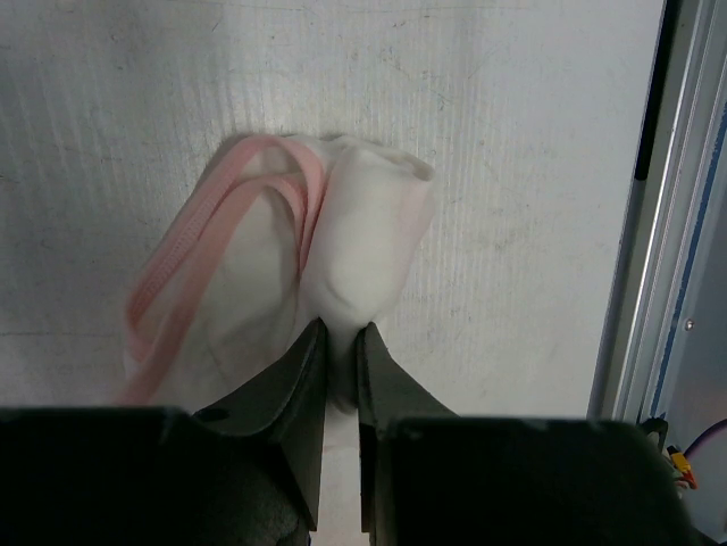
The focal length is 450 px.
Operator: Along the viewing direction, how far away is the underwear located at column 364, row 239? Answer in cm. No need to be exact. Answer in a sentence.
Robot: I'd say 13 cm.
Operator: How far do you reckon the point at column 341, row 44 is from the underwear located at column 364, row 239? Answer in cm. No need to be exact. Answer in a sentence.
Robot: My estimate is 6 cm.
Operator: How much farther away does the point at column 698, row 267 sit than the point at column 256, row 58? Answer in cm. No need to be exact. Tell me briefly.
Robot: 20 cm behind.
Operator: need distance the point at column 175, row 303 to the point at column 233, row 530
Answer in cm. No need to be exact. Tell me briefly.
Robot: Close to 9 cm.
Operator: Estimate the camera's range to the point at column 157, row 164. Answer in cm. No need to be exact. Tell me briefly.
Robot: Roughly 12 cm.
